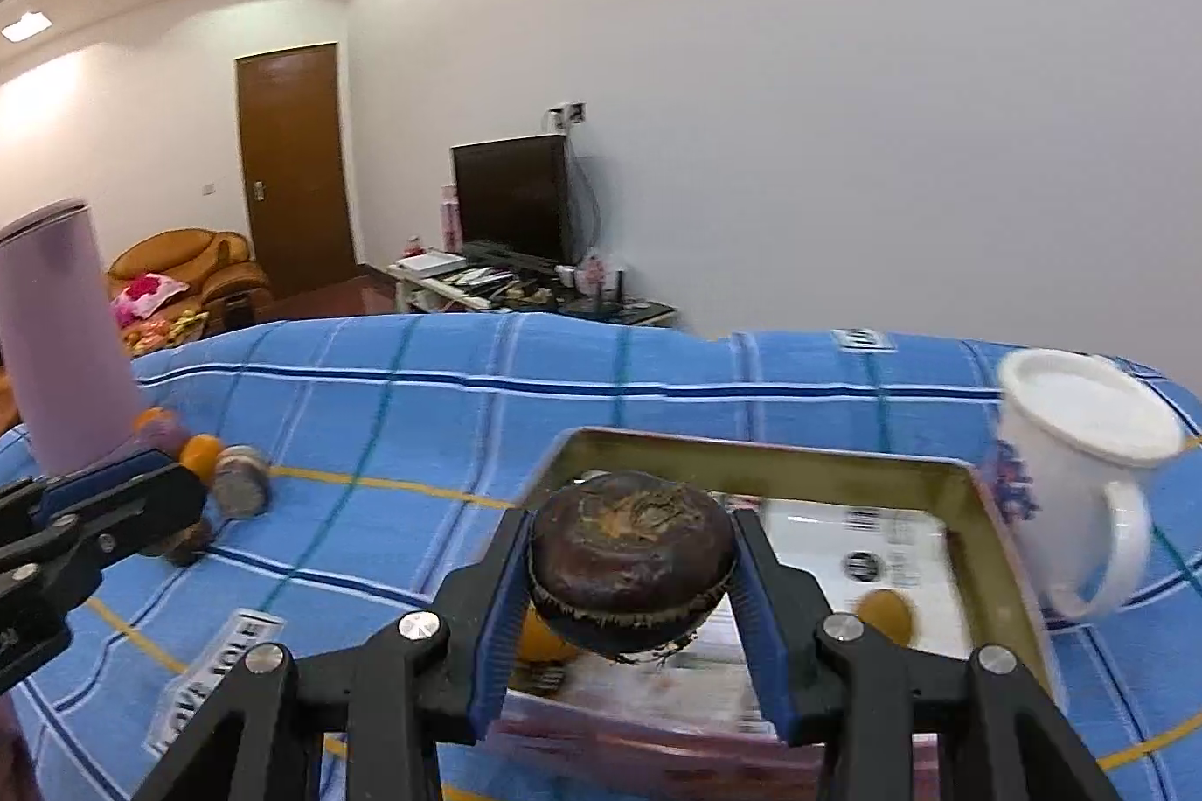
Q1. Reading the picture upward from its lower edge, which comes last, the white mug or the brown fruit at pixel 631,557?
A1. the white mug

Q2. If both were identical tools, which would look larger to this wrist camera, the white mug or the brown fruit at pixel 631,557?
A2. the brown fruit

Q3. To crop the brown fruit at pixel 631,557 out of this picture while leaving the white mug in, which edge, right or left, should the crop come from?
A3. left

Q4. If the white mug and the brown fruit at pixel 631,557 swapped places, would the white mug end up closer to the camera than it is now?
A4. yes

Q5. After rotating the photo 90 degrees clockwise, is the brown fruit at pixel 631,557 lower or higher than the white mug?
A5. higher

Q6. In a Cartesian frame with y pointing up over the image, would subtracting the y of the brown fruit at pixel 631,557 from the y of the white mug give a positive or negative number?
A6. positive

